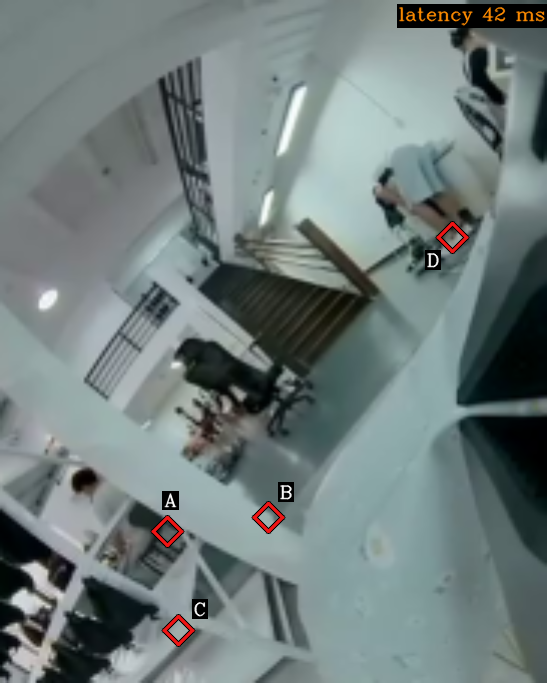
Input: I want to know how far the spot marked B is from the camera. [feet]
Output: 4.4 feet
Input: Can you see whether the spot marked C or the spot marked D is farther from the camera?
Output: The spot marked D
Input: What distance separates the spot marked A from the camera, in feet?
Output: 7.6 feet
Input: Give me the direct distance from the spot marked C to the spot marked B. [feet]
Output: 2.5 feet
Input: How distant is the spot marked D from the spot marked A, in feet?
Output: 13.0 feet
